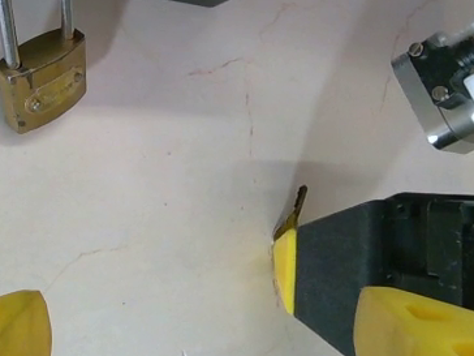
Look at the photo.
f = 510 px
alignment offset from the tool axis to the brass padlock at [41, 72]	left 4.8cm and up 1.9cm
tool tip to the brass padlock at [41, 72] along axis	7.7cm
